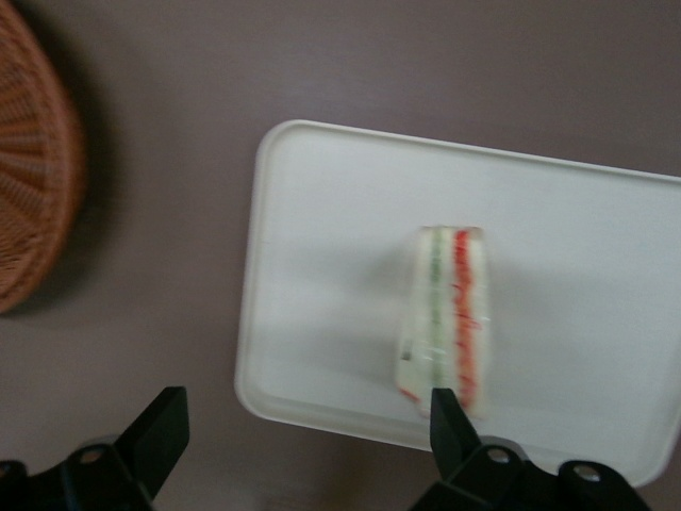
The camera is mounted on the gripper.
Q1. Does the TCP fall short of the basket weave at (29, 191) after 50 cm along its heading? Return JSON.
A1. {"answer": false}

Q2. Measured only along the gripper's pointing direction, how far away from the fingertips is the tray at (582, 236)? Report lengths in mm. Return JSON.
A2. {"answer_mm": 168}

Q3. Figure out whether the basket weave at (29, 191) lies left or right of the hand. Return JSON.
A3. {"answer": "left"}

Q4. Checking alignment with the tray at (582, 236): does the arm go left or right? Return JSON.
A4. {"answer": "right"}

